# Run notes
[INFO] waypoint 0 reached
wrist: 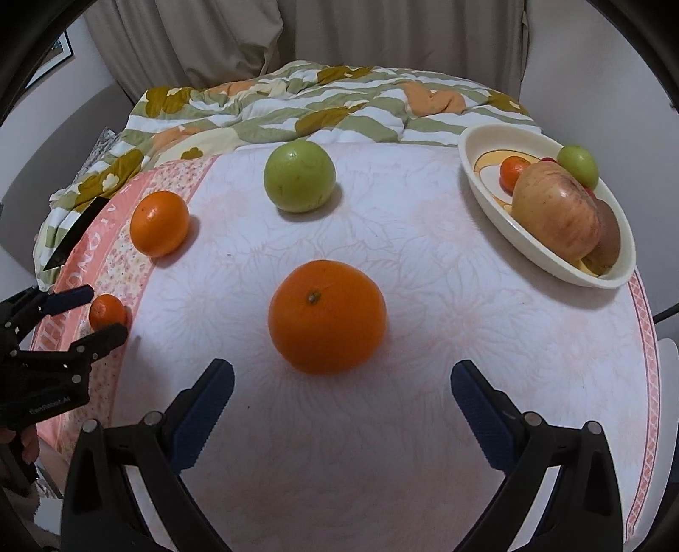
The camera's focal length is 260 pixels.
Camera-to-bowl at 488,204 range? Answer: From where the picture was taken, the bowl at 488,204 is about 146mm away.
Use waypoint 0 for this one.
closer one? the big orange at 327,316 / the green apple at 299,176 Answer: Of the big orange at 327,316 and the green apple at 299,176, the camera is closer to the big orange.
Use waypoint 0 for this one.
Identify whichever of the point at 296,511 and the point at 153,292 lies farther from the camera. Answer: Of the point at 296,511 and the point at 153,292, the more distant from the viewpoint is the point at 153,292.
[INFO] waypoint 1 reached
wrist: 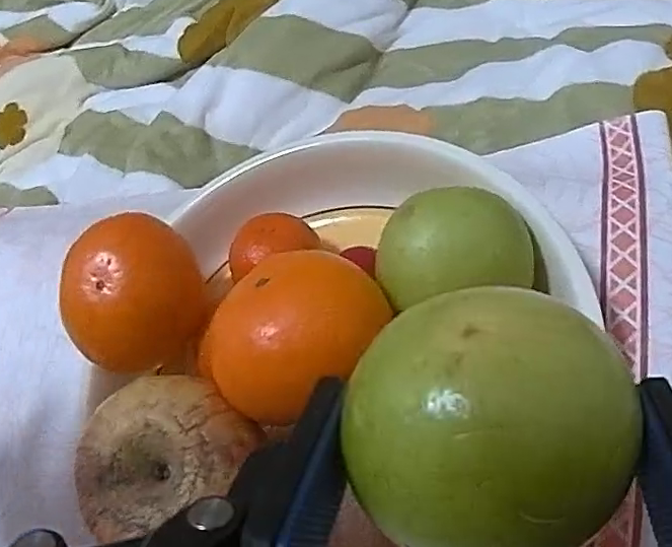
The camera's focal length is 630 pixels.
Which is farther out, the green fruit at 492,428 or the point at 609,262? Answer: Of the green fruit at 492,428 and the point at 609,262, the one sitting further away is the point at 609,262.
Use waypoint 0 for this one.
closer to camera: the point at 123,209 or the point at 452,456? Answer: In the depth comparison of the point at 123,209 and the point at 452,456, the closer one is the point at 452,456.
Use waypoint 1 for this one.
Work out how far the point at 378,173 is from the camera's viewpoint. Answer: The point at 378,173 has a depth from the camera of 249mm.
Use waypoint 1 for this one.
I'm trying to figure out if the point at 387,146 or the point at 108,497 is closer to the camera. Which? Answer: Comparing the point at 387,146 with the point at 108,497, the nearer to the camera is the point at 108,497.
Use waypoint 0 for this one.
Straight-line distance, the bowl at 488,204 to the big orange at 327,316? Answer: In the real scene, the bowl at 488,204 and the big orange at 327,316 are separated by 130mm, point to point.
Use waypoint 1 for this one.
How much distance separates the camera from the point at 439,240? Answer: From where the picture was taken, the point at 439,240 is about 185mm away.
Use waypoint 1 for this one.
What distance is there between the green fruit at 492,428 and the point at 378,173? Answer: The estimated distance from the point at 378,173 to the green fruit at 492,428 is 175mm.
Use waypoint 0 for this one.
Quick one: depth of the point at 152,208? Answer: The estimated depth of the point at 152,208 from the camera is 160mm.
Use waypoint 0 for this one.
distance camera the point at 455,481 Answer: Seen from the camera, the point at 455,481 lies at a depth of 102mm.
